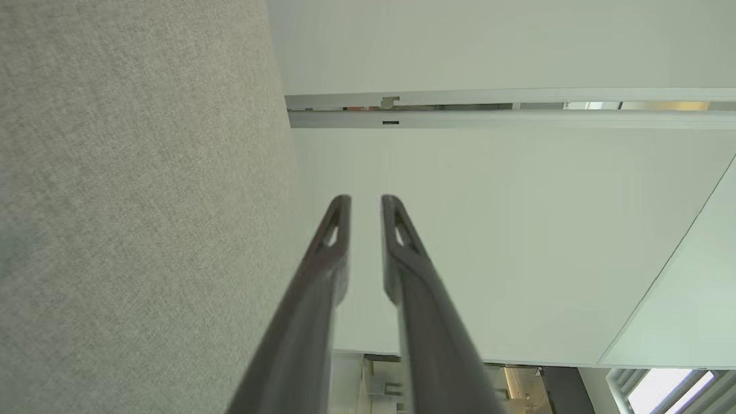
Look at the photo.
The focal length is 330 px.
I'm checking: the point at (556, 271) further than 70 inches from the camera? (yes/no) no
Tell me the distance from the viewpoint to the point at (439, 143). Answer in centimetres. ~72.7 centimetres
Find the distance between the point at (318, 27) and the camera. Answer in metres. ~0.590 metres
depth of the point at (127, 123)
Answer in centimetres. ~15.4 centimetres
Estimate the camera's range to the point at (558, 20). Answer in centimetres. ~55.0 centimetres
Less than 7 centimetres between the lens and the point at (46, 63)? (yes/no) no
